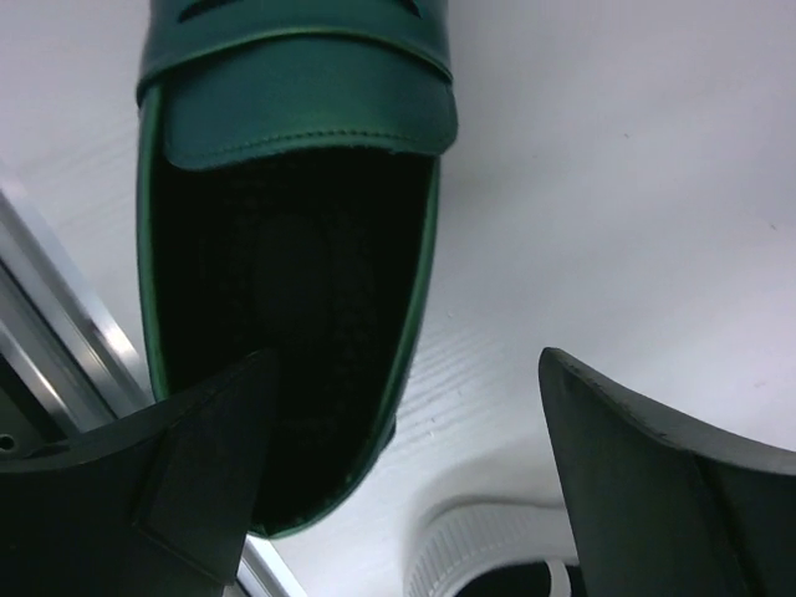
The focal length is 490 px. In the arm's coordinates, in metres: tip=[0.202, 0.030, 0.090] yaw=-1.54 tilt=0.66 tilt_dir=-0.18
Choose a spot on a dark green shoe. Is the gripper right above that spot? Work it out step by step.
Dark green shoe: at (300, 117)
Spot straight below the gripper: (407, 361)
Error right in the image ≈ -0.027 m
Error up in the image ≈ 0.068 m
Image right, in the arm's axes = (cos(yaw), sin(yaw)) = (cos(-1.54), sin(-1.54)) = (0.031, -1.000)
Image up, in the arm's axes = (-sin(yaw), cos(yaw)) = (1.000, 0.031)
Move = error right × image right + error up × image up = -0.027 × (0.031, -1.000) + 0.068 × (1.000, 0.031) = (0.067, 0.029) m
Goal = tip + move = (0.202, 0.030) + (0.067, 0.029) = (0.269, 0.059) m
Distance to move = √(0.067² + 0.029²) = 0.073 m
Lined up (within 0.02 m)? 0.073 ≥ 0.02, so no
